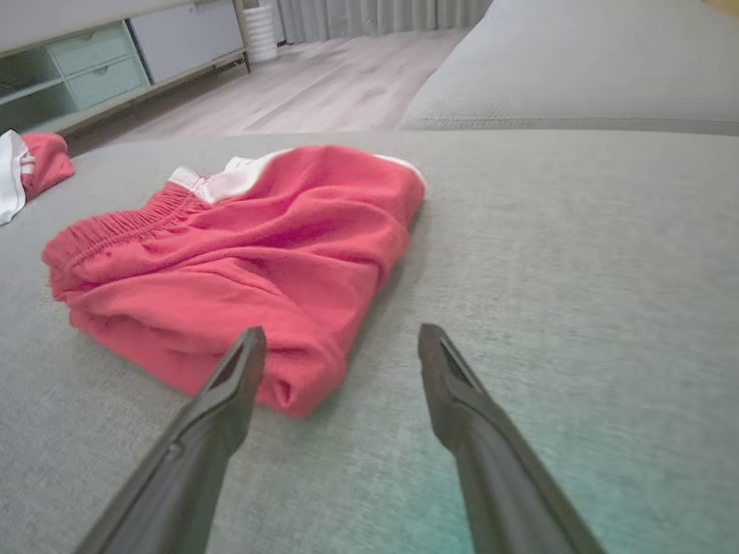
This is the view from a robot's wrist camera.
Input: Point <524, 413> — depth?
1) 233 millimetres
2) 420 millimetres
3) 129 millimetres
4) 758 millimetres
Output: 3
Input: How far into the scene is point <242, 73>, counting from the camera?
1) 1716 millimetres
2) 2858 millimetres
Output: 2
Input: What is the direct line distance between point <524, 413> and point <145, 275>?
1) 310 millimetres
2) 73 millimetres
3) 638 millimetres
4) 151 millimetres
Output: 4
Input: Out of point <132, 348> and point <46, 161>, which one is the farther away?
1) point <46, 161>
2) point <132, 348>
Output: 1
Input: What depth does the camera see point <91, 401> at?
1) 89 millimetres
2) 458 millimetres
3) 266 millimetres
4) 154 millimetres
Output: 4
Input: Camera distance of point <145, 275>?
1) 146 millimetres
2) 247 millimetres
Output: 1
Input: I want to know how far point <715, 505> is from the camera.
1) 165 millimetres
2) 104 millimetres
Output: 2
